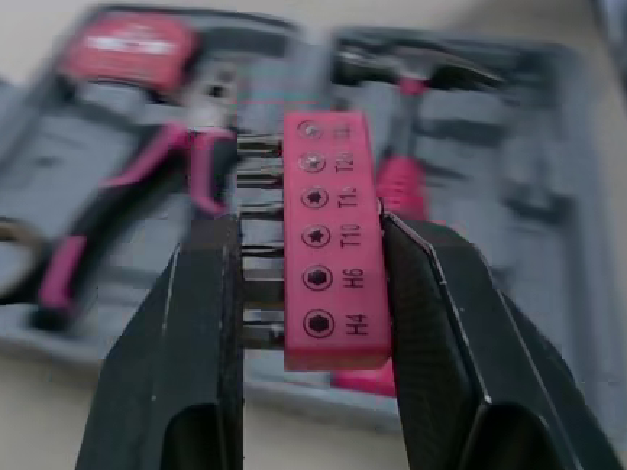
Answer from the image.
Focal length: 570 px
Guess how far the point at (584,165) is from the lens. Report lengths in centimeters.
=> 27.2
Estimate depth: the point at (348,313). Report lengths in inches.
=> 3.3
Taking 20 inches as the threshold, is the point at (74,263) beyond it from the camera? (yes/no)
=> No
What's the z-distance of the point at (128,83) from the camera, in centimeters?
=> 27.7
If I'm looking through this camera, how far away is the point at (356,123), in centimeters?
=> 11.1
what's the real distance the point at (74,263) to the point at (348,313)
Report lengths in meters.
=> 0.162
